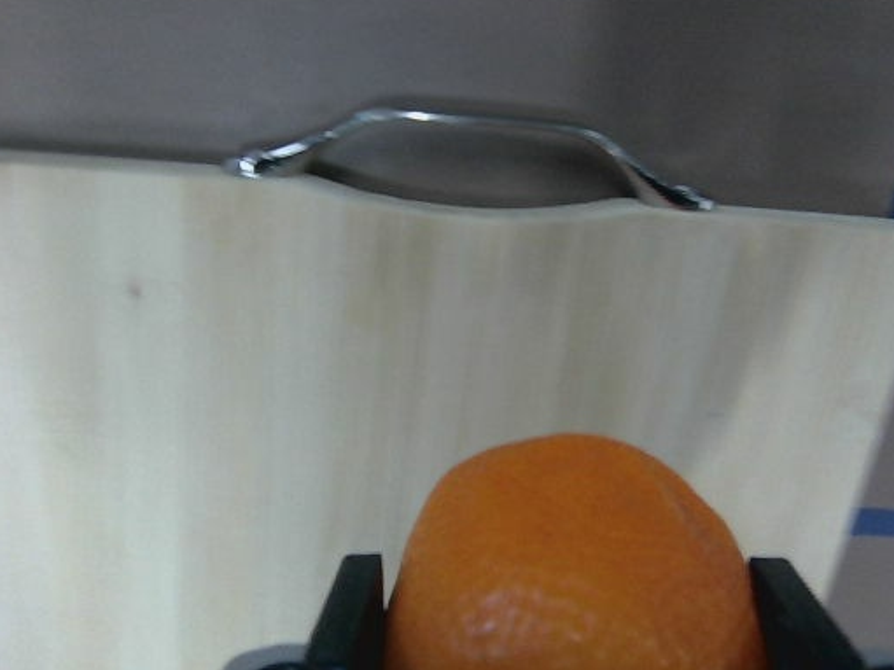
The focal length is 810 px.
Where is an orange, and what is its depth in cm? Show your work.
Position in the image: (578, 593)
Edges: (396, 589), (749, 589)
Apparent span = 749 - 396 = 353 px
True span ≈ 6.3 cm
Depth = focal length * true span / apparent span = 810 * 6.3 / 353 = 14.5 cm
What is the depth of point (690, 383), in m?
0.218
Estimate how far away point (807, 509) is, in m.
0.235
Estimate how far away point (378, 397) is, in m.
0.216
